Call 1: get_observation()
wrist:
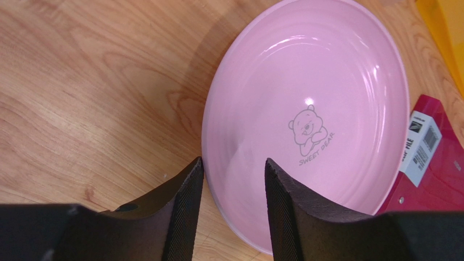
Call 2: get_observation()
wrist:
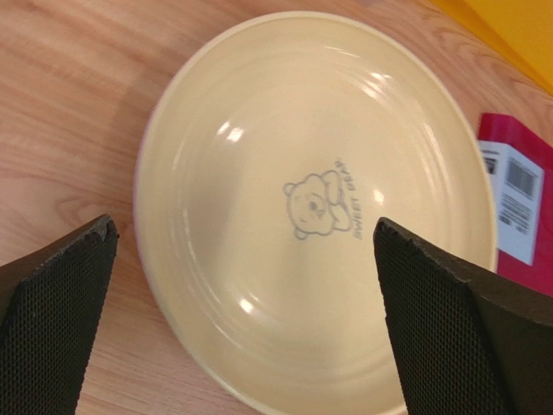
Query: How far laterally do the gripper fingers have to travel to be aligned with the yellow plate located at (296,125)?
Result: 2.7 centimetres right
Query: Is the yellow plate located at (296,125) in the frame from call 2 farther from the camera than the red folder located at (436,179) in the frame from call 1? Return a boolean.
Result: False
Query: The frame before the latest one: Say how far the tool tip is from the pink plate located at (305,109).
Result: 8.2 centimetres
